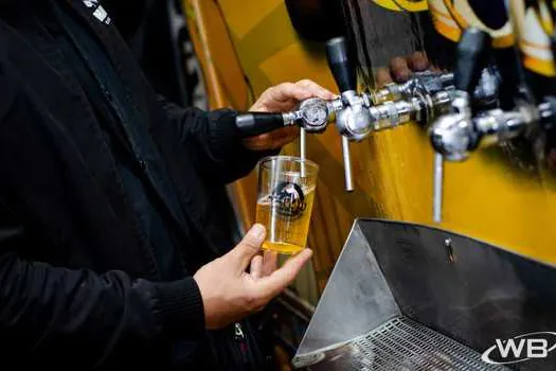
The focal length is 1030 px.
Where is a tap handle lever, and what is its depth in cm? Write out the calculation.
Pixel: (470, 58)
Edge pixels: (463, 90), (477, 29)
Span in the image = √((477 − 463)² + (90 − 29)²) = 63 px
Real span ≈ 8.8 cm
Distance = focal length × real span / span in the image = 1030 × 8.8 / 63 = 143.9 cm
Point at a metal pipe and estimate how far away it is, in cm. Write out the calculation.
Pixel: (347, 164)
Edge pixels: (343, 136), (350, 191)
Span in the image = √((350 − 343)² + (191 − 136)²) = 55 px
Real span ≈ 8.9 cm
Distance = focal length × real span / span in the image = 1030 × 8.9 / 55 = 166.7 cm
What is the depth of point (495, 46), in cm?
147.9
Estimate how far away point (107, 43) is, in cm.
191.4
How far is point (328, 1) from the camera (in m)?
1.898
